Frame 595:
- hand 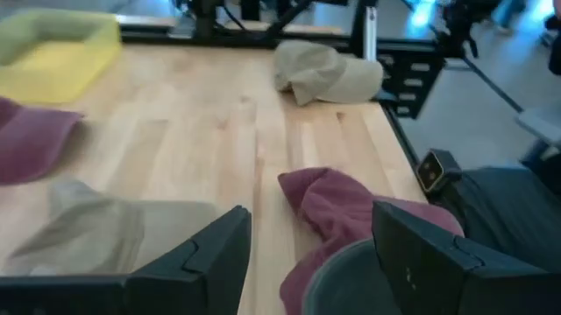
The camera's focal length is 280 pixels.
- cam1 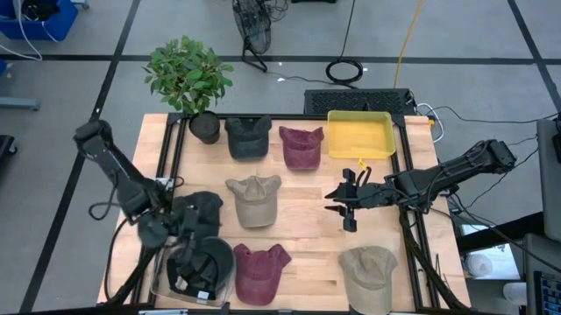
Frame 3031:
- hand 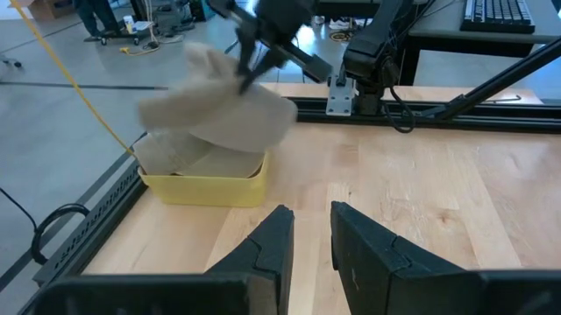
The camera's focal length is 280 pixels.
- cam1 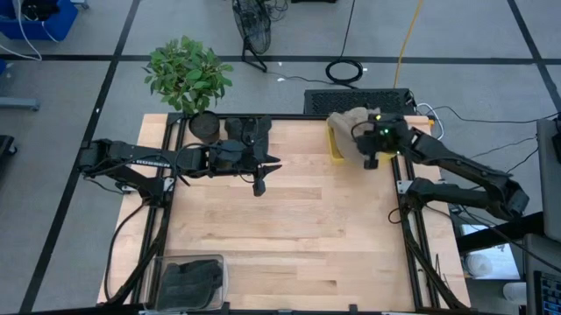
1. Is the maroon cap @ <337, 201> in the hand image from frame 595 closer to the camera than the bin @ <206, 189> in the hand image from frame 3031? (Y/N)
Y
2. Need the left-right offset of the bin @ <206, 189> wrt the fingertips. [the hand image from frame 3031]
left: 12.2 cm
